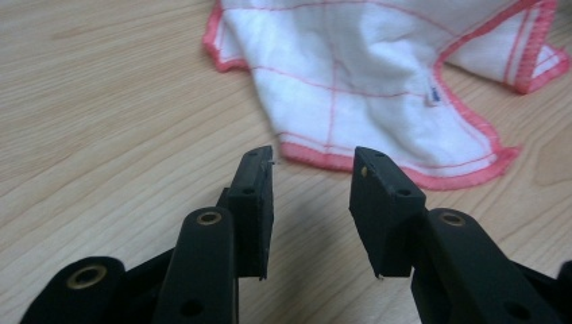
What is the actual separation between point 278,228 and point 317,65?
0.089 meters

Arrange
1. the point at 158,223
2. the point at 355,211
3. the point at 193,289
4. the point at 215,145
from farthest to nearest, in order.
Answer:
the point at 215,145
the point at 158,223
the point at 355,211
the point at 193,289

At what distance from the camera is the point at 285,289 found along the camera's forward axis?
0.354ft

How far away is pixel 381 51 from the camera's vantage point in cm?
13.1

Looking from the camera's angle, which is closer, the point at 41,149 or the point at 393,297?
the point at 393,297

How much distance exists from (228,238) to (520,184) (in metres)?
0.141

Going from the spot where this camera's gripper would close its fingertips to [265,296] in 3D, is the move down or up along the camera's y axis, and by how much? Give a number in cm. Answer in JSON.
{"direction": "down", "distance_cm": 4.1}

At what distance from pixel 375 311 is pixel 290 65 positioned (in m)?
0.119

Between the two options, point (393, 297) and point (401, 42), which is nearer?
point (393, 297)

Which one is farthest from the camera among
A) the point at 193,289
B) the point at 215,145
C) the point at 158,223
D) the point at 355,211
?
the point at 215,145

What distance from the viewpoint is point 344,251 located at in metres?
0.116

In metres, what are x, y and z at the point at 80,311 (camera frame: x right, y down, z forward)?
(-0.035, 0.025, 0.049)

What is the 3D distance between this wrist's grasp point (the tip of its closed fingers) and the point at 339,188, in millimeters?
22

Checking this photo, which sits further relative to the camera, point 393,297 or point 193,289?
point 393,297

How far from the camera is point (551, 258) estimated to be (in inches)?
4.63

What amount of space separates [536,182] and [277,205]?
0.399 ft

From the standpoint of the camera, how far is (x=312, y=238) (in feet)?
0.389

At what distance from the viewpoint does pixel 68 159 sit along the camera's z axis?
13.3cm

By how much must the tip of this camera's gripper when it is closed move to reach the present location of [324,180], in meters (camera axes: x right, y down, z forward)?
(0.008, 0.001, 0.019)

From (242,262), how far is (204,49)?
0.142m

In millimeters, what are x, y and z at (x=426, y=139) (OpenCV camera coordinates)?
(65, -10, 134)

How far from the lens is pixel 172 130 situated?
0.471ft

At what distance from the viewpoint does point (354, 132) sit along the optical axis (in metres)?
0.142

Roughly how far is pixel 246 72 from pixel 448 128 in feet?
0.366

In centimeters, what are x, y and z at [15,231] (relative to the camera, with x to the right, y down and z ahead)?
(-10.7, 2.7, 11.5)

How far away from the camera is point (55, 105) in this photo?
14.9 centimetres

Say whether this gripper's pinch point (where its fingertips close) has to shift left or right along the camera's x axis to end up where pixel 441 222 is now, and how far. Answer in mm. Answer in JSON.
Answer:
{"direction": "right", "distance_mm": 26}
